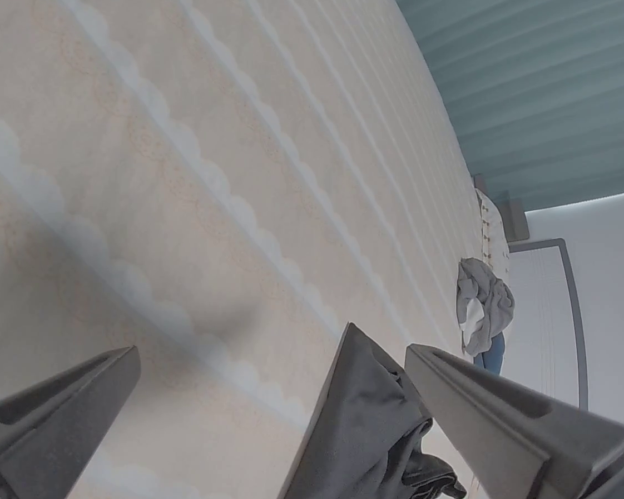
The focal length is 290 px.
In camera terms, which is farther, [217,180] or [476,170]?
[476,170]

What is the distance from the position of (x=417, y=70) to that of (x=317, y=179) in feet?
2.560

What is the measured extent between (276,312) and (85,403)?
0.139 m

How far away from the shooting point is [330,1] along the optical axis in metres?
0.332

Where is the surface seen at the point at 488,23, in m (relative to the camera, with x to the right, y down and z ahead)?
(0.864, -0.995, 0.995)

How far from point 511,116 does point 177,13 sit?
174.2cm

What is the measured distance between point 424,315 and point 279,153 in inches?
13.92

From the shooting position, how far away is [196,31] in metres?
0.151

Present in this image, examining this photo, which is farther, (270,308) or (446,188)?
(446,188)

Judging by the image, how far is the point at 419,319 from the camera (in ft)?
1.395

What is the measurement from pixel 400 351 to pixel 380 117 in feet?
1.045

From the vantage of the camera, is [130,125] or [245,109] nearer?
[130,125]

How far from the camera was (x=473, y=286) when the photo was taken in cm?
69.8

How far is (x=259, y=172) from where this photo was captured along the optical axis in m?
0.191

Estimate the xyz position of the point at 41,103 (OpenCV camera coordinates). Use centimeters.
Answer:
(-11.6, -6.1, 8.2)

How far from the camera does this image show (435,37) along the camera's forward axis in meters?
1.135

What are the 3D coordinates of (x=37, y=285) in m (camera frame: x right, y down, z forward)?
(-0.104, 0.018, 0.082)

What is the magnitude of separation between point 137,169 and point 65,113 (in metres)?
0.044

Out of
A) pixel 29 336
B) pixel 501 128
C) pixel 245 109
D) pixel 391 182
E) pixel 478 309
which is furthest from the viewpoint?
pixel 501 128

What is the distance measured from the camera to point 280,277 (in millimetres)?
199

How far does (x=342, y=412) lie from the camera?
21.5 centimetres

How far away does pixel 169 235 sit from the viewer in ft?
0.446

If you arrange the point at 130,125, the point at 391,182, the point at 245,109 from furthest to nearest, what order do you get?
1. the point at 391,182
2. the point at 245,109
3. the point at 130,125
